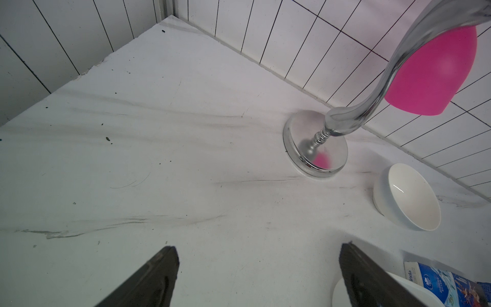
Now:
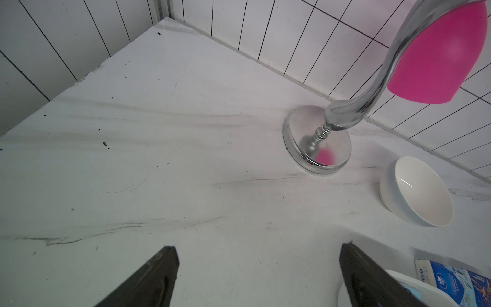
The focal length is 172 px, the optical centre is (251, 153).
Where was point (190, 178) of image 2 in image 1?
[192, 176]
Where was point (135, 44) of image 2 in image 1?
[139, 41]
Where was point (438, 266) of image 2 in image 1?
[425, 268]
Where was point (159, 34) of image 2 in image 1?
[163, 31]
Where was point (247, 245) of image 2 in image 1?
[247, 244]
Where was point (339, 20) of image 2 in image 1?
[340, 30]
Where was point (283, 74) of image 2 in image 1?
[284, 78]
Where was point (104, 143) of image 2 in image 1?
[107, 138]
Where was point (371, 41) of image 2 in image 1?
[370, 52]
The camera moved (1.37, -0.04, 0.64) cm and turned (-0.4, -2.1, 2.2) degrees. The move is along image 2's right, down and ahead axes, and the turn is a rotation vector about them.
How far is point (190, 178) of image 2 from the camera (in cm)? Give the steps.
In image 1: (192, 176)
Lens distortion: small
With the camera's turn undone = (192, 176) rotated by (0.4, 2.1, -2.2) degrees = (200, 177)
Disparity in x = 200 - 190 = 10 px
Pixels from centre = 200 - 251 = -51 px
Depth = (focal length * move right - pixels from centre * move ahead) / disparity = (172 * 1.37 - (-51) * 0.64) / 10 = (235.64 - (-32.64)) / 10 = 268.28 / 10 = 26.8 cm
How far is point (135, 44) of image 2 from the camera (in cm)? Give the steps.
In image 1: (139, 41)
Lens distortion: small, but non-square pixels can throw off triangulation
Estimated depth ≈ 34.9 cm
